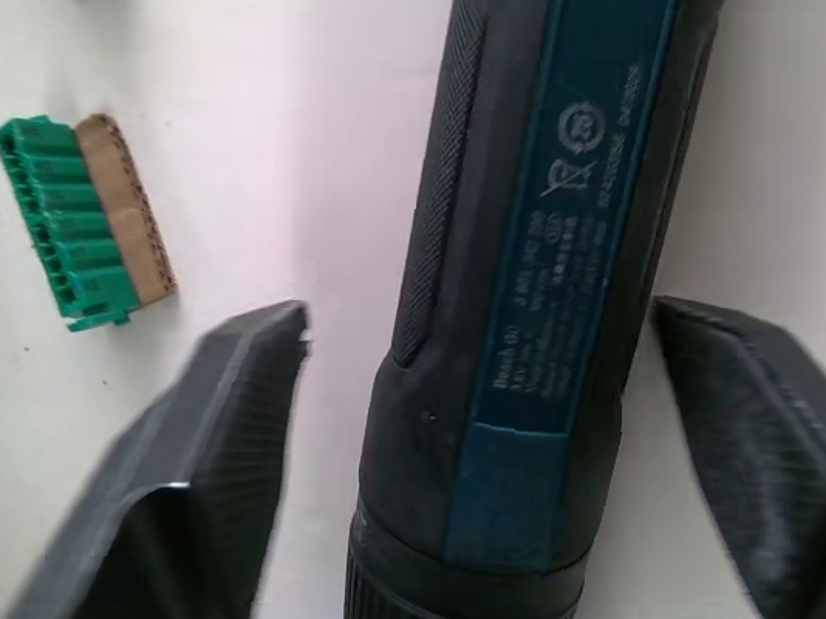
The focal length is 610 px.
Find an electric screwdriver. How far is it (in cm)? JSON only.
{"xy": [587, 13], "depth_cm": 7.0}
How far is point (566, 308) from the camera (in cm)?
7.8
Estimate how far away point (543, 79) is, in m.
0.07
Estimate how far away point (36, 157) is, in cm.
13.4
